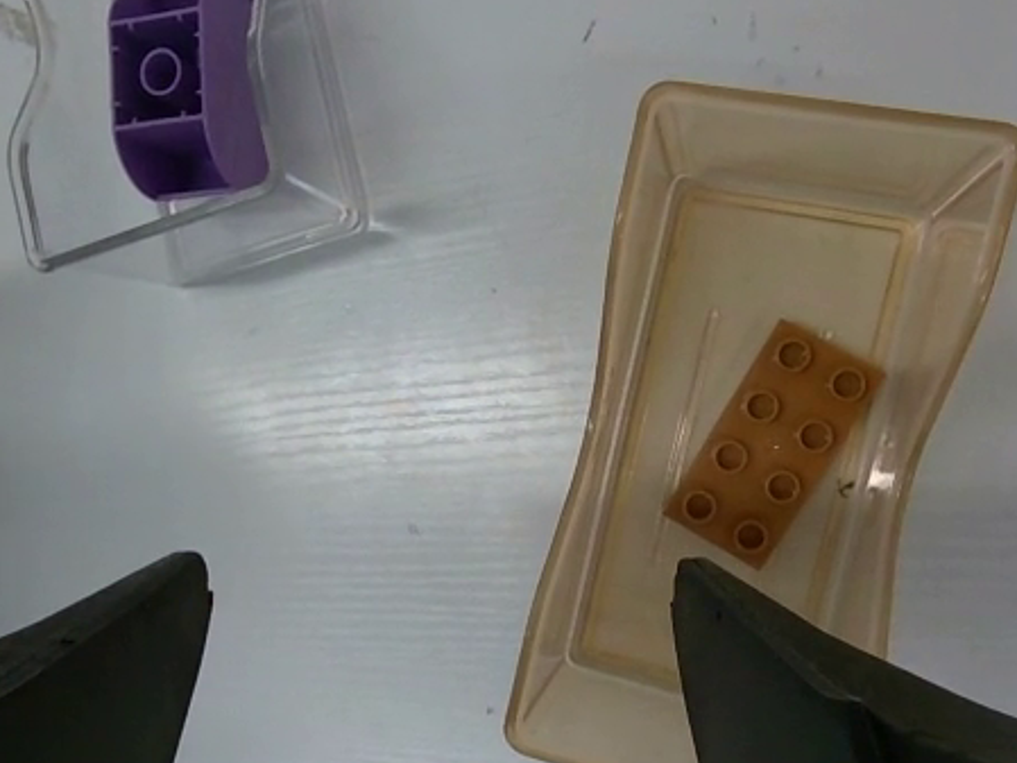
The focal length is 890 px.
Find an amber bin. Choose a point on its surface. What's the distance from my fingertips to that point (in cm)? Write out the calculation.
Where the fingertips would meet: at (435, 579), depth ≈ 14.9 cm
Amber bin: at (841, 220), depth ≈ 24.5 cm
Forward = object depth - fingertip depth = 24.5 - 14.9 = 9.6 cm
Right of the fingertips ≈ 10.8 cm
Down from the fingertips ≈ -8.7 cm
Distance = √(forward² + right² + down²) = √(9.6² + 10.8² + (-8.7)²) = 16.9 cm
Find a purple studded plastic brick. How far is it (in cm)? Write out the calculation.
Location: (186, 118)
Edges: (114, 95), (249, 80)
Size in the image = √((249 - 114)² + (95 - 80)²) = 136 px
True size ≈ 3.9 cm
Depth = focal length · true size / size in the image = 890 · 3.9 / 136 = 25.5 cm
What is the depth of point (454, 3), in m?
0.271
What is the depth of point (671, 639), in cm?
26.4
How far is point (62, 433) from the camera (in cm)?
31.9
